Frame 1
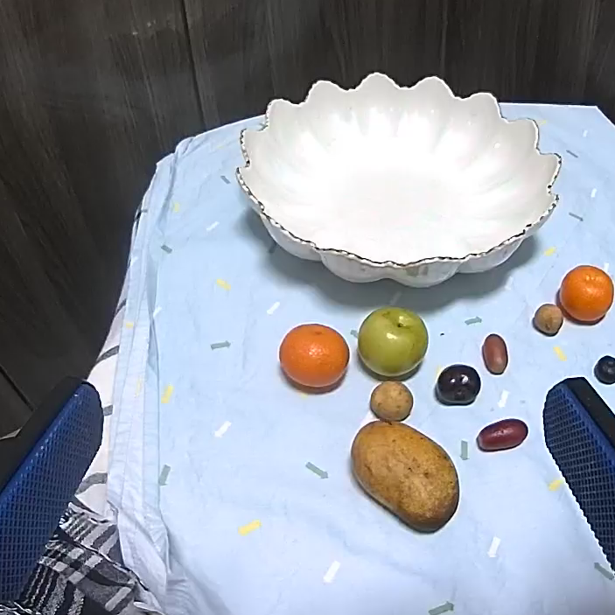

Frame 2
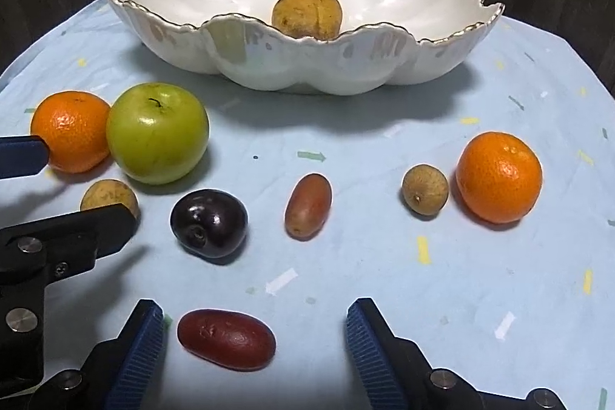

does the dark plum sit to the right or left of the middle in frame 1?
right
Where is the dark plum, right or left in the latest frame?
left
